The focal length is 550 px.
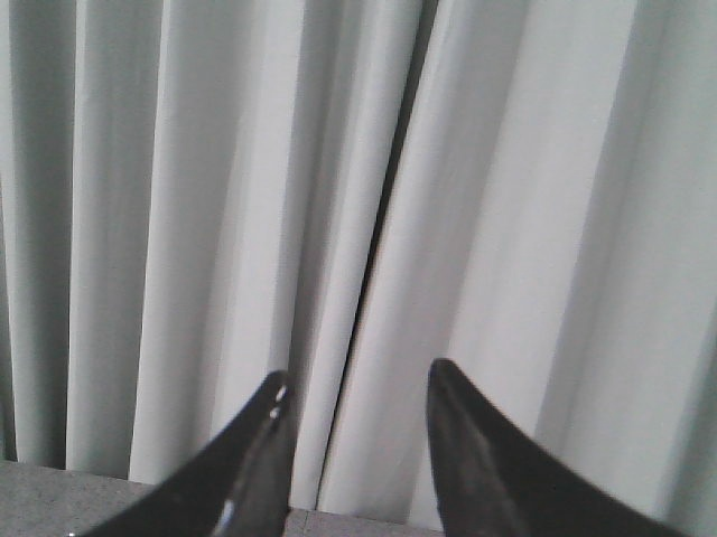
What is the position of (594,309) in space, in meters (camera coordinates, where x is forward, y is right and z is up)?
(0.648, 0.279, -0.063)

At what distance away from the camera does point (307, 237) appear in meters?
0.636

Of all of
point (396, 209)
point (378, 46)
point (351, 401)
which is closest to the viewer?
point (378, 46)

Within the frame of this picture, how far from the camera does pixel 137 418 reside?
673mm

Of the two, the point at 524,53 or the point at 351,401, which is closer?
the point at 524,53

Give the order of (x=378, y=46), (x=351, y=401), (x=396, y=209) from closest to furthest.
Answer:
(x=378, y=46) → (x=396, y=209) → (x=351, y=401)

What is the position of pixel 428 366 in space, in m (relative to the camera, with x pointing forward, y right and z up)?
(0.679, 0.090, -0.137)

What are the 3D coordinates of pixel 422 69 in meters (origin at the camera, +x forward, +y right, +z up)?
(0.588, 0.072, 0.197)

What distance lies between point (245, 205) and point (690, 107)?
49.1cm

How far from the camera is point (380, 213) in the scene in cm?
62.9

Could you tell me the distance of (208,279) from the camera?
667mm

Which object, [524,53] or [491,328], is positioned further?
[491,328]

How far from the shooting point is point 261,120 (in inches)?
23.48

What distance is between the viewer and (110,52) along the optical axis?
1.950ft

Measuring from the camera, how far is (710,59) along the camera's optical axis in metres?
0.570

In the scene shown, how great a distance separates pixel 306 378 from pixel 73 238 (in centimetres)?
31.3

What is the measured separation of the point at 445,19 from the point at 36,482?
701 millimetres

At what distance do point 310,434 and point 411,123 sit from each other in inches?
15.00

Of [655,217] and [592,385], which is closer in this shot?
[655,217]

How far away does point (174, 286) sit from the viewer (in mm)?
645

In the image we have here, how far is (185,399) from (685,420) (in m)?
0.591

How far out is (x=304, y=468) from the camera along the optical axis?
674mm

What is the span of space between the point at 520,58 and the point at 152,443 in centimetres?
62.3
